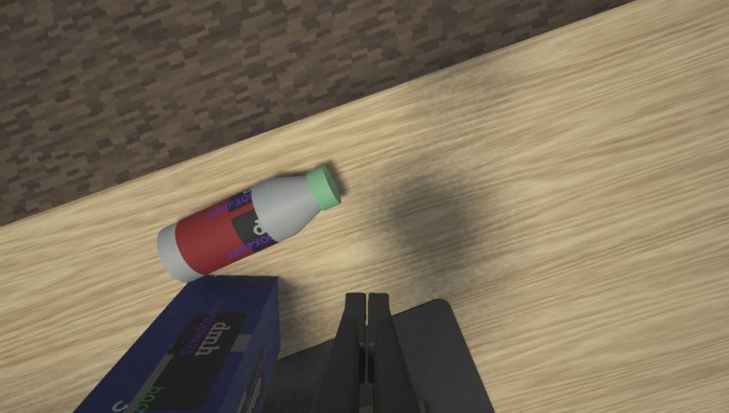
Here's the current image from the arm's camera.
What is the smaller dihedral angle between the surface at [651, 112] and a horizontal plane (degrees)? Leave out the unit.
0
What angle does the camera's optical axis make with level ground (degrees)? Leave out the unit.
74
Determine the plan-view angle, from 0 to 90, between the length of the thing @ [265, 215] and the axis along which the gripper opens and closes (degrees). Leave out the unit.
25
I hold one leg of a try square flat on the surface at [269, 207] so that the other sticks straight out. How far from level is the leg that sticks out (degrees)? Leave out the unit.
71
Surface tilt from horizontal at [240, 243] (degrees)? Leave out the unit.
18
